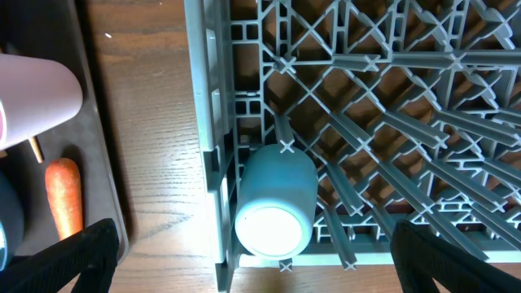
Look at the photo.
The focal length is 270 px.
My fingers reach the brown tray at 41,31 once I move 20 cm to the left, 7 cm up and 19 cm forward.
From the fingertips, the distance to the blue bowl at 15,218 comes to 33 cm.
